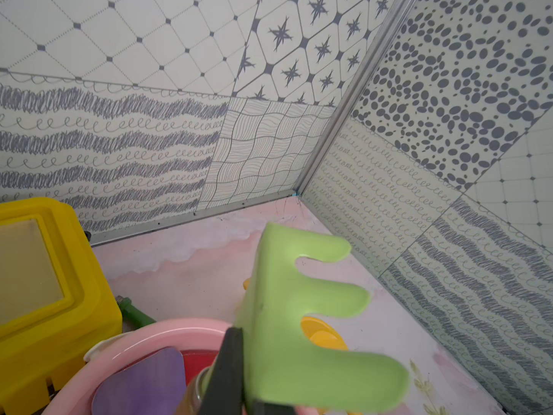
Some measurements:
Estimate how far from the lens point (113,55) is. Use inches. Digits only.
11.4
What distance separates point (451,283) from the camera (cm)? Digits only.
66.6
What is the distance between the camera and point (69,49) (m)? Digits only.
0.257
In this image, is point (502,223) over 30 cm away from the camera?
Yep
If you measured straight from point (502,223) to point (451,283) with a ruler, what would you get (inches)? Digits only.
6.5
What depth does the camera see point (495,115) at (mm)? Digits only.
558
